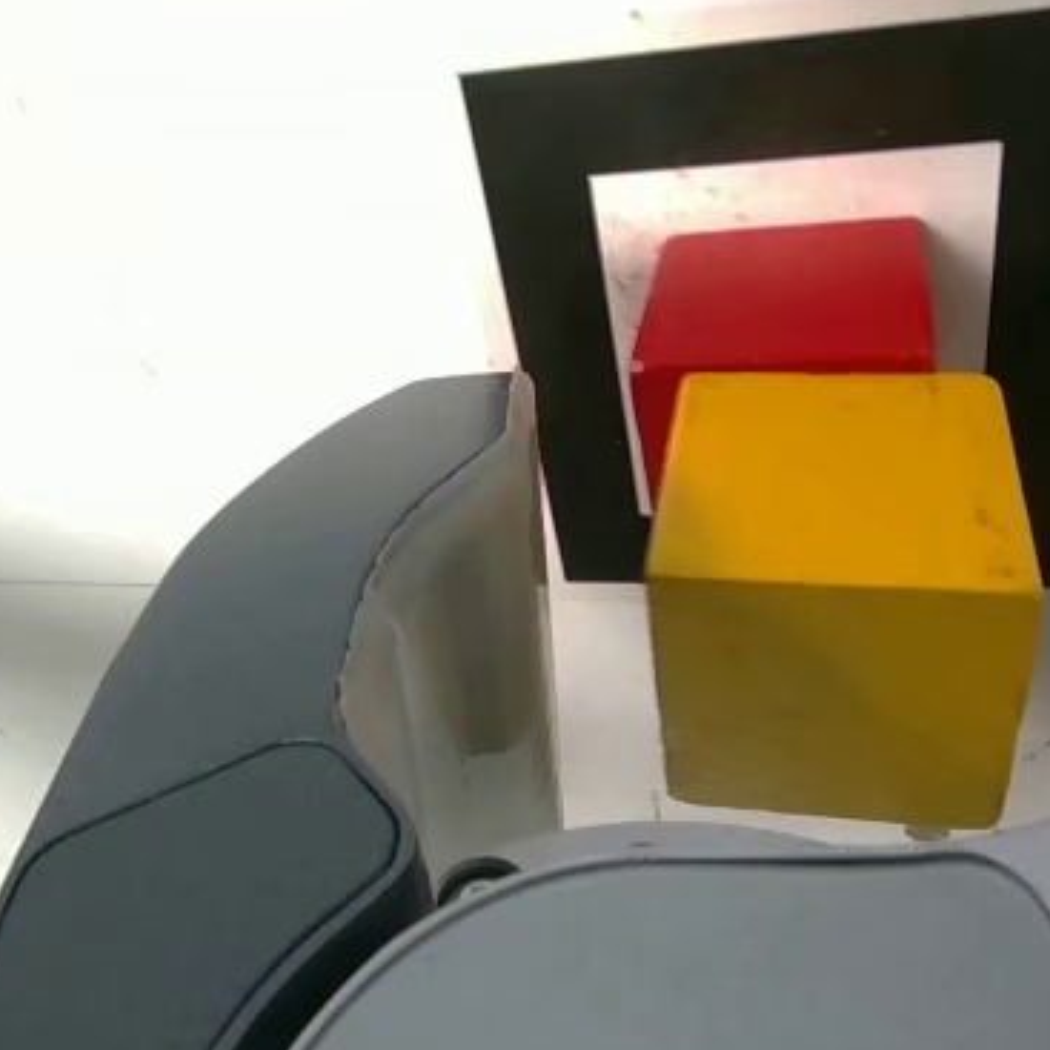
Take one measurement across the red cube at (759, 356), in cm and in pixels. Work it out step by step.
Physical size ≈ 3.9 cm
Endpoints: (631, 371), (933, 338)
Size in the image = √((933 − 631)² + (371 − 338)²) = 304 px
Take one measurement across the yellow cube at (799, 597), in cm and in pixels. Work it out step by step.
Physical size ≈ 3.9 cm
Endpoints: (650, 596), (1039, 601)
Size in the image = √((1039 − 650)² + (601 − 596)²) = 389 px
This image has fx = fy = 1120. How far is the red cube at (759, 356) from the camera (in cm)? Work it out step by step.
Depth = focal length × physical size ÷ size in the image = 1120 × 3.9 ÷ 304 = 14.4 cm
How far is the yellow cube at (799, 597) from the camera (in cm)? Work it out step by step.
Depth = focal length × physical size ÷ size in the image = 1120 × 3.9 ÷ 389 = 11.2 cm
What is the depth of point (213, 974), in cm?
6.2
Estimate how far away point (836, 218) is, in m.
0.173
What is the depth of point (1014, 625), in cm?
11.3
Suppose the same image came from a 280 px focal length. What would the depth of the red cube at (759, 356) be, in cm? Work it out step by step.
Depth = focal length × physical size ÷ size in the image = 280 × 3.9 ÷ 304 = 3.6 cm
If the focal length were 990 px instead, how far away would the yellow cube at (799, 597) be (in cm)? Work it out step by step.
Depth = focal length × physical size ÷ size in the image = 990 × 3.9 ÷ 389 = 9.9 cm
